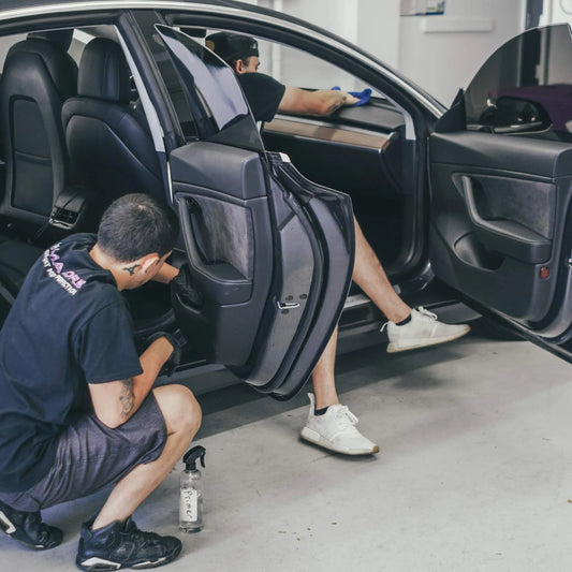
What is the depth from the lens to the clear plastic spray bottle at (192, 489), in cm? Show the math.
Edge pixels: (194, 446), (190, 533)
Actual size across the line of sight ≈ 22.9 cm
Size in pixels = √((194 − 190)² + (533 − 446)²) = 87 px
Focal length ≈ 870 px
Distance = focal length × actual size ÷ size in pixels = 870 × 22.9 ÷ 87 = 229.0 cm
